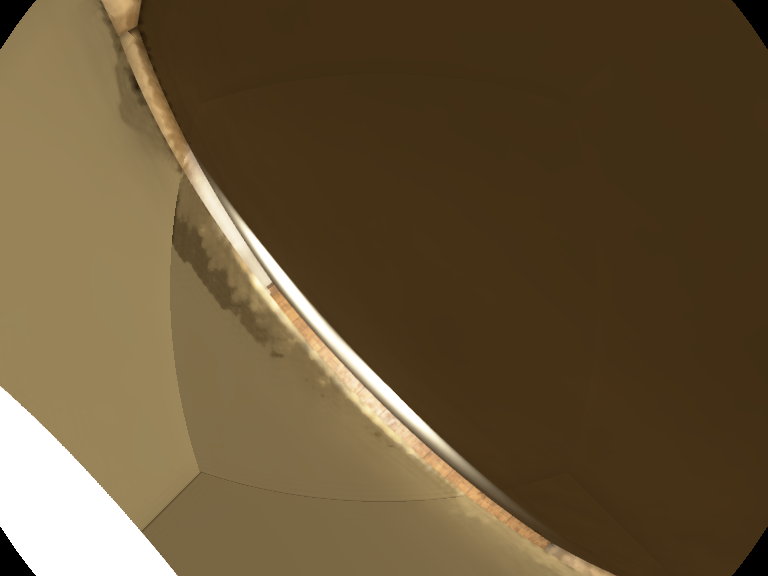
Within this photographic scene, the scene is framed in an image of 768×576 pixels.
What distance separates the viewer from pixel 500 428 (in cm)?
24.2

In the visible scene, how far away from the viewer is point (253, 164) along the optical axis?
28.6cm

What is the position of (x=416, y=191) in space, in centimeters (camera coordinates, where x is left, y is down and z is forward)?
(-1.4, -4.2, 11.4)

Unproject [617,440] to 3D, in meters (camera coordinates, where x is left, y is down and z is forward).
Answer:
(-0.137, 0.089, 0.099)

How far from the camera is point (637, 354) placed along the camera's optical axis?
2.68 inches

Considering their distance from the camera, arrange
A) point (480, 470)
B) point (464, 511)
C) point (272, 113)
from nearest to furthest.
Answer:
point (272, 113) < point (464, 511) < point (480, 470)

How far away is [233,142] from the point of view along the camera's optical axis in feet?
0.966

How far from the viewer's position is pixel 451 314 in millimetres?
166

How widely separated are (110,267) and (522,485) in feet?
1.916

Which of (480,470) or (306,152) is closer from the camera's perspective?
(306,152)

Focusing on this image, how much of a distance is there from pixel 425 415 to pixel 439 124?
0.620m

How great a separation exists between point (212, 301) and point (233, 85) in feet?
0.758

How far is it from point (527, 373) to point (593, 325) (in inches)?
2.69

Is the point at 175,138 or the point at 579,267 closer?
the point at 579,267

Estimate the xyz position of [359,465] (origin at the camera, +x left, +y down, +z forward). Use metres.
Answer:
(0.008, 0.054, 0.071)

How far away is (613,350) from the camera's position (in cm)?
7.8

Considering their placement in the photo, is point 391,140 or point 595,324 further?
point 391,140

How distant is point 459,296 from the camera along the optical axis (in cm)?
14.5

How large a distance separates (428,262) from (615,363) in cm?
10.7

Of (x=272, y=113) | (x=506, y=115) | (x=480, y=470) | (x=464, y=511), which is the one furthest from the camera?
(x=480, y=470)

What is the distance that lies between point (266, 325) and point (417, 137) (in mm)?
145

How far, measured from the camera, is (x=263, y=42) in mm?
104

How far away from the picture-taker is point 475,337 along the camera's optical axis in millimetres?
161
